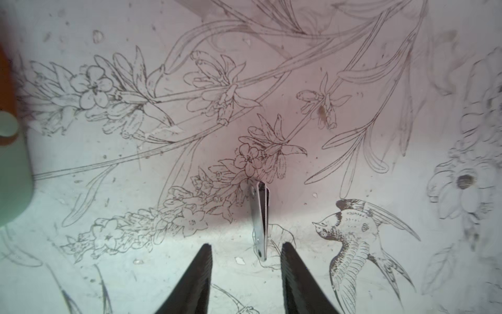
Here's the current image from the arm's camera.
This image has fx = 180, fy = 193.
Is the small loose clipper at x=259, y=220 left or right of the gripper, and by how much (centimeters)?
It comes to 0.8 cm to the right.
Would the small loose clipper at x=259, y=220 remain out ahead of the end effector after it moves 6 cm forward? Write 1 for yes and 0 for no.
0
